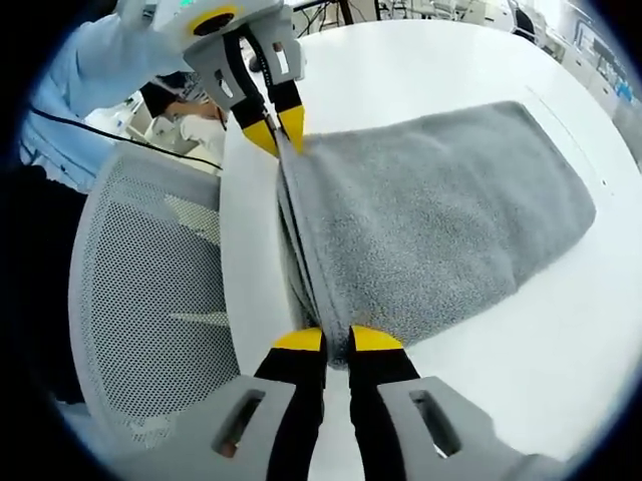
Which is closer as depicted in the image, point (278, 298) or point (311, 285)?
point (311, 285)

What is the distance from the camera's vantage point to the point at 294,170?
0.539 ft

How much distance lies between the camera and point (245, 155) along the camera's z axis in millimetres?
251

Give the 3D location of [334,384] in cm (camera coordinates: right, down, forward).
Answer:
(0.4, 12.2, 14.0)

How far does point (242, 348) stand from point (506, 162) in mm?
314

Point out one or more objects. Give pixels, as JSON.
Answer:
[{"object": "towel", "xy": [441, 220]}, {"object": "desk", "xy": [522, 371]}, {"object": "chair", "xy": [140, 291]}]

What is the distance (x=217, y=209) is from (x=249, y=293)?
0.434 ft

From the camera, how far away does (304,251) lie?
0.138 metres

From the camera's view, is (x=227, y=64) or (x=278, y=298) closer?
(x=227, y=64)

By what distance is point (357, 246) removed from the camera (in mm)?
146

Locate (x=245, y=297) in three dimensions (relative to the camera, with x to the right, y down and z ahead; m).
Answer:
(-0.081, 0.061, 0.185)

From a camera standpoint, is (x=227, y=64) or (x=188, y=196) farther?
(x=188, y=196)

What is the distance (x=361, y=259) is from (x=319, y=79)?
300 mm

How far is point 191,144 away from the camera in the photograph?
816 millimetres

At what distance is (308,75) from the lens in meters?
0.291

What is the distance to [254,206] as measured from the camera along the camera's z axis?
21.6 cm

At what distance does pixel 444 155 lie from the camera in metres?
0.163

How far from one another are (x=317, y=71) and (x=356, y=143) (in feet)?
0.772
